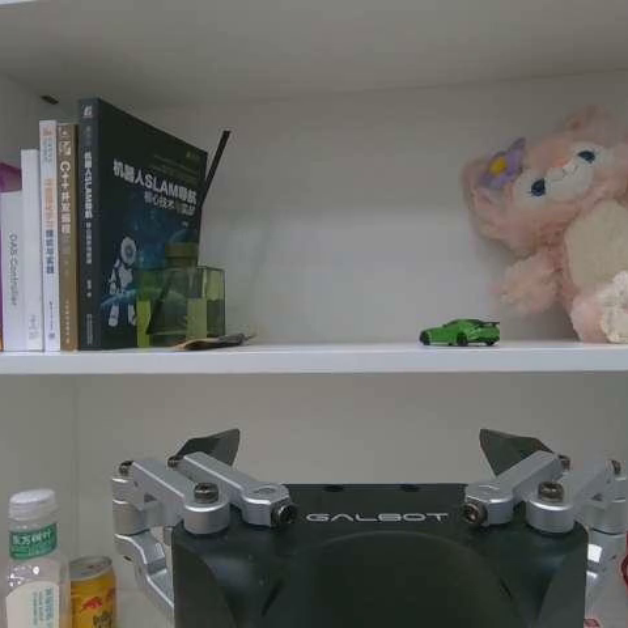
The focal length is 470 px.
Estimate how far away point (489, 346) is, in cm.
46.0
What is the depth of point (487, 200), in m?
0.590
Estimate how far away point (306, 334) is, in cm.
66.6
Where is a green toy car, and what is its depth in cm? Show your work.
Location: (459, 332)
Edges: (420, 332), (499, 332)
Size in the image = 499 − 420 = 79 px
Physical size ≈ 7.6 cm
Depth = focal length × physical size / size in the image = 470 × 7.6 / 79 = 45.2 cm
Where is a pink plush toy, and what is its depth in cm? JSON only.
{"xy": [601, 236], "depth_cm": 51.5}
